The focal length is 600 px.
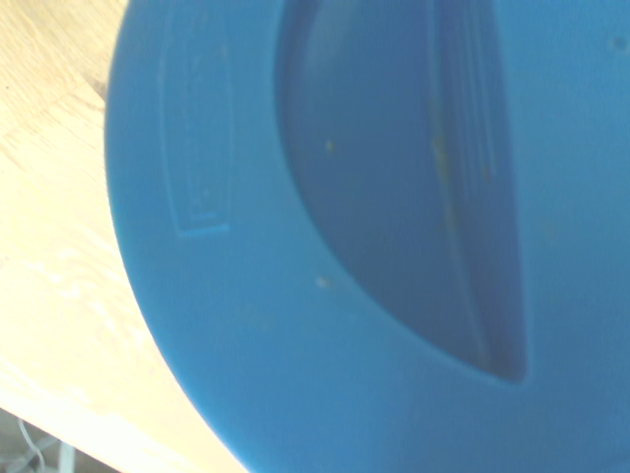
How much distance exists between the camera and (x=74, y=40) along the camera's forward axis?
0.971 ft

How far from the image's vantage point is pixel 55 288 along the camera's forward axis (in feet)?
1.259

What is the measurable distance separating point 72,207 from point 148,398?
18.4 centimetres

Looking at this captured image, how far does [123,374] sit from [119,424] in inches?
2.24

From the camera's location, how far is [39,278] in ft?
1.239

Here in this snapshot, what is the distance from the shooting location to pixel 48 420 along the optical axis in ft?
1.488

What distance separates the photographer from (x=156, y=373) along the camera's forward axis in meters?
0.451

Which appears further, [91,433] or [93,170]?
[91,433]

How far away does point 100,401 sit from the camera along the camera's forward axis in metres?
0.455

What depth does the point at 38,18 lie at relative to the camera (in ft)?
0.939

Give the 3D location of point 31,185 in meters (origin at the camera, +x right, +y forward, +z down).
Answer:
(-0.160, 0.338, -0.025)

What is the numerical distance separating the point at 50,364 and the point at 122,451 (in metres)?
0.117

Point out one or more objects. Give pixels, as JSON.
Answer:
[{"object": "lid", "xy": [345, 246]}]

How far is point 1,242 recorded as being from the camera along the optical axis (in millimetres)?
357

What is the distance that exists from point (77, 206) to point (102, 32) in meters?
0.106

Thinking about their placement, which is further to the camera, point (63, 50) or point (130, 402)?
point (130, 402)

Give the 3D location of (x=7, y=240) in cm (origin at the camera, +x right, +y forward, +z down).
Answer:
(-18.3, 35.7, 0.6)
